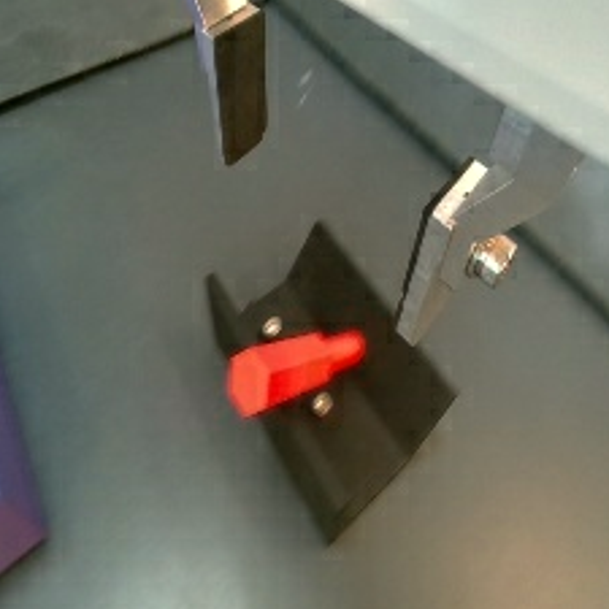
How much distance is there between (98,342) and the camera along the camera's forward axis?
27.3 centimetres

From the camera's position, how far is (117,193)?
336mm

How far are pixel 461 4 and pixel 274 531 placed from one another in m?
0.208

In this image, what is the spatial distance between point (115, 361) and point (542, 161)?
0.251 metres

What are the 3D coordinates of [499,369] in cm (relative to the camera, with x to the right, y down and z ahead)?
(12.8, 3.2, 28.1)

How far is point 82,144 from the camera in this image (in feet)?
1.184

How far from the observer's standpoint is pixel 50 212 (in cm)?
32.3

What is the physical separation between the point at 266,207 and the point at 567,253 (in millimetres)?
227

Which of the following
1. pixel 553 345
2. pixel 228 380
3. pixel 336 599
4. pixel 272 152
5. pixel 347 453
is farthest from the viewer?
pixel 272 152

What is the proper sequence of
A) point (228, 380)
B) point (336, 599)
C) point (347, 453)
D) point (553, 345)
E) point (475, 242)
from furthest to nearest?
1. point (553, 345)
2. point (228, 380)
3. point (347, 453)
4. point (336, 599)
5. point (475, 242)

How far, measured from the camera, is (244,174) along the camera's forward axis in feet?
1.160

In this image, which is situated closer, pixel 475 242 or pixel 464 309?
pixel 475 242

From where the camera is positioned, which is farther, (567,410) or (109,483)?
(567,410)

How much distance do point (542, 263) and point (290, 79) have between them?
0.858ft

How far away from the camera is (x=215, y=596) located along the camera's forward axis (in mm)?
210

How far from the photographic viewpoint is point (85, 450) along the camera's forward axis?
23.9 cm

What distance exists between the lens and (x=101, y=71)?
1.354ft

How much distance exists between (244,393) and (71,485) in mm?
124

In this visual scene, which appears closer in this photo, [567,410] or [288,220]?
[567,410]

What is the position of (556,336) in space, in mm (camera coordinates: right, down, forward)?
(174, 17, 296)

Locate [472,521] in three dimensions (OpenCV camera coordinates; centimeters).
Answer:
(9.2, 8.9, 23.5)

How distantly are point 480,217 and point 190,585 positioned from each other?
19.2 cm

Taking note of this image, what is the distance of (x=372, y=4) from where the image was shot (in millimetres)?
77
